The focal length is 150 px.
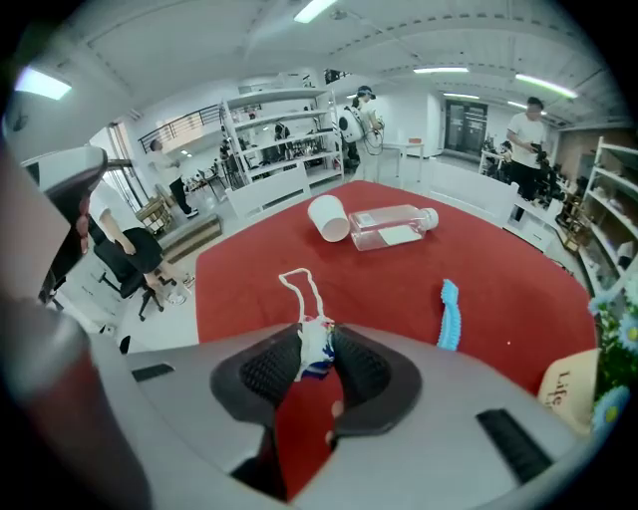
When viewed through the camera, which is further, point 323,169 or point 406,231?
point 323,169

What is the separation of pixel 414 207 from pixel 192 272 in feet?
7.320

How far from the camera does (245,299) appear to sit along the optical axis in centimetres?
21.1

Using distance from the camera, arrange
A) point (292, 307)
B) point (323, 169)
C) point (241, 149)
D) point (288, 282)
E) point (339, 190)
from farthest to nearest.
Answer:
point (323, 169) → point (241, 149) → point (339, 190) → point (288, 282) → point (292, 307)

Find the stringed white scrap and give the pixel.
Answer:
(313, 350)

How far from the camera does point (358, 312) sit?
0.570 feet

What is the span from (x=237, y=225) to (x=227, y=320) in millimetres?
2443

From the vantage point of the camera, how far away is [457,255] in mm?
204

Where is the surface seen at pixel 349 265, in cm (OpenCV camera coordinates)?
(4.4, 2.2, 23.1)

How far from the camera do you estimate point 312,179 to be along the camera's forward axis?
2.850 m

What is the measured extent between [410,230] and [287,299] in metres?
0.232

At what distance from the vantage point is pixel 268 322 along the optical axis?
0.181m

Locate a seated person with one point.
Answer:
(145, 242)

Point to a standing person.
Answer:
(524, 134)

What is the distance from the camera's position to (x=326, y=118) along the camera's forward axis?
253.4cm

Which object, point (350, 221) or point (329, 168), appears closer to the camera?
point (350, 221)

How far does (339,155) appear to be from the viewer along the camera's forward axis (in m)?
2.843

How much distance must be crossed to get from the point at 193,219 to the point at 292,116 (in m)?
2.616

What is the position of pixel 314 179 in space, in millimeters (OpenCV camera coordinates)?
(-128, -1443, 2845)

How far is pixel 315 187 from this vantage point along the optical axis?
2.910 m
